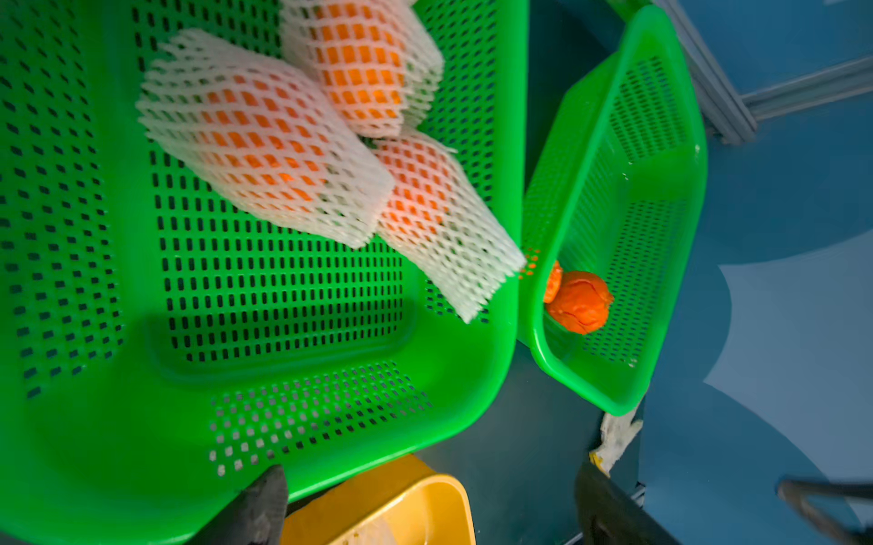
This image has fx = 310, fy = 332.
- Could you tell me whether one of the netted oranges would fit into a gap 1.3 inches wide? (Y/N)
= N
